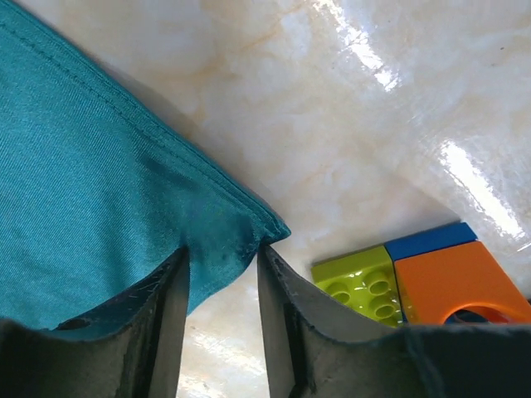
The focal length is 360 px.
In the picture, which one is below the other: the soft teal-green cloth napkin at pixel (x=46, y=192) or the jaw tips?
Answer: the jaw tips
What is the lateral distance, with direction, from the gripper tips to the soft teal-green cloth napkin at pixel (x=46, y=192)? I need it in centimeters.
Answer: 6.5 cm to the left
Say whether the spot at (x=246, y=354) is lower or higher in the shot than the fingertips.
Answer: lower
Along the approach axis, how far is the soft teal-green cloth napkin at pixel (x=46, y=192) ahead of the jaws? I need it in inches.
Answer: ~0.3 in
